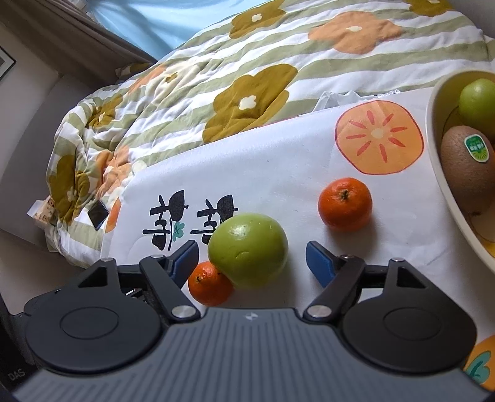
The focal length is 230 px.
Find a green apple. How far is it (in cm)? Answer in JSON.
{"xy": [248, 247], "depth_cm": 13.7}
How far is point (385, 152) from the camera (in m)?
0.168
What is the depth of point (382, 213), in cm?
15.1
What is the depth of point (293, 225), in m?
0.181
